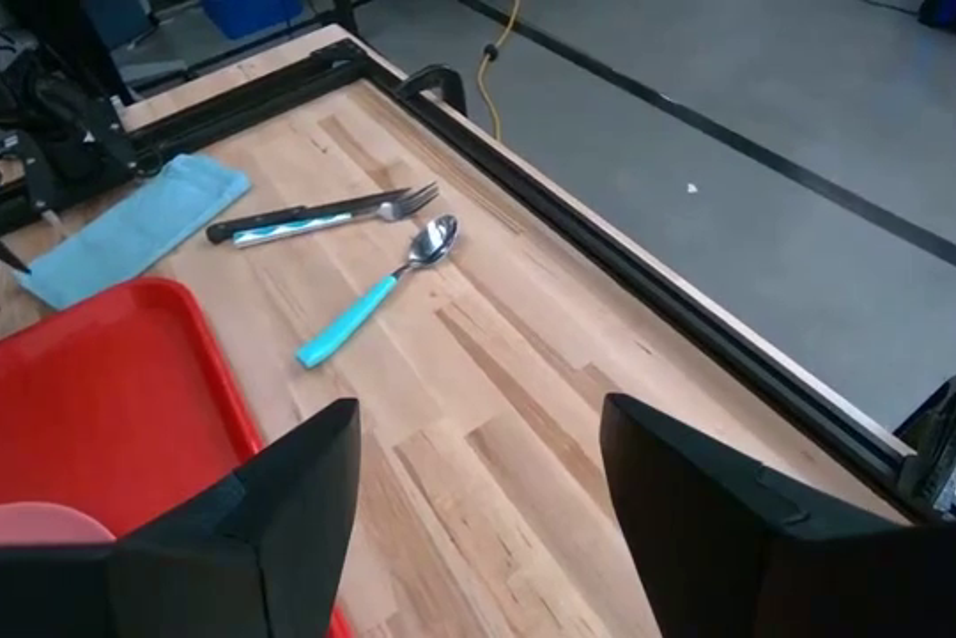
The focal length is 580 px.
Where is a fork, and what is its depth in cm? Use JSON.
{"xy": [392, 211], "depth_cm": 57.1}
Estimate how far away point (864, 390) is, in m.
1.300
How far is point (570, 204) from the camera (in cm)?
53.0
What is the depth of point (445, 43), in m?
2.651
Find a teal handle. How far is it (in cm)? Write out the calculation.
Position in the image: (337, 334)
Endpoints: (303, 362), (396, 283)
Size in pixels = √((396 − 303)² + (362 − 283)²) = 122 px
True size ≈ 10.7 cm
Depth = focal length × true size / size in pixels = 580 × 10.7 / 122 = 50.9 cm
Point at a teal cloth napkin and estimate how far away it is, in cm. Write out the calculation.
Position in the image: (105, 256)
Endpoints: (42, 299), (223, 168)
Size in pixels = √((223 − 42)² + (299 − 168)²) = 223 px
True size ≈ 22.7 cm
Depth = focal length × true size / size in pixels = 580 × 22.7 / 223 = 59.0 cm
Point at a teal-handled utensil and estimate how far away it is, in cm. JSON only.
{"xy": [432, 245], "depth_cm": 52.4}
